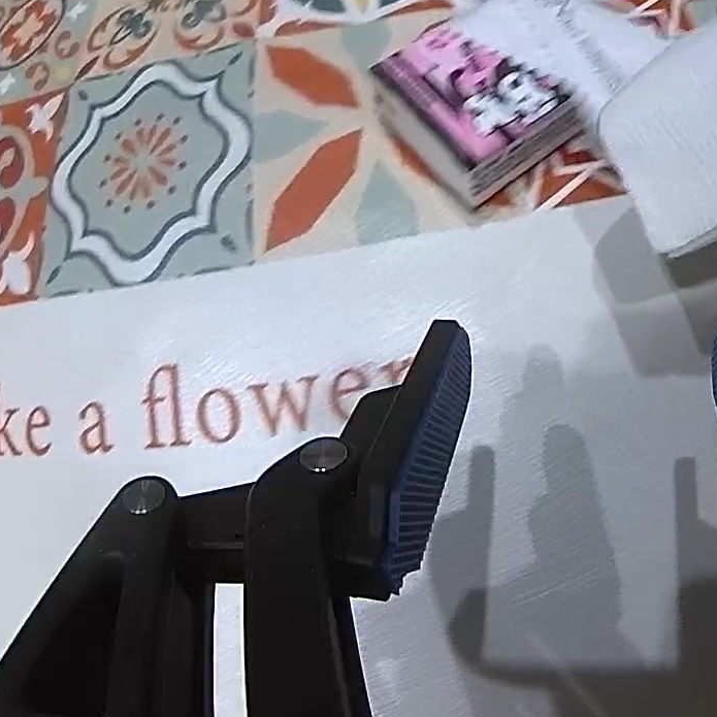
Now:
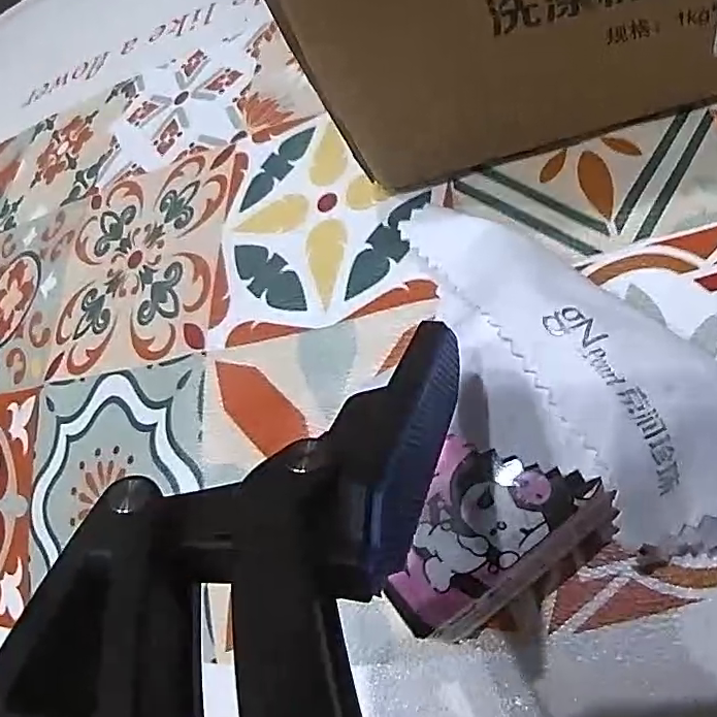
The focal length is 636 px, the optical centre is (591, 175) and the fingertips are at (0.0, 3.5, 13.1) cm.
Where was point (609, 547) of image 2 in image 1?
[575, 155]
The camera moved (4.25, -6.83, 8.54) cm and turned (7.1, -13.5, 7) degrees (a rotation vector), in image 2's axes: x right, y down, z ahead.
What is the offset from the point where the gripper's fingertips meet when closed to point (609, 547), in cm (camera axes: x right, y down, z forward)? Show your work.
Match in image 1: (575, 155)
Lens distortion: too large to triangulate
Depth ≈ 12.8 cm
Right of the camera ≈ 0.4 cm
Down from the camera ≈ 8.5 cm
Offset = (right, down, depth) - fingertips = (0.4, 8.5, 12.8) - (0.0, 3.5, 13.1) = (0.4, 5.0, -0.3) cm
Would the fingertips close on that exact spot? no
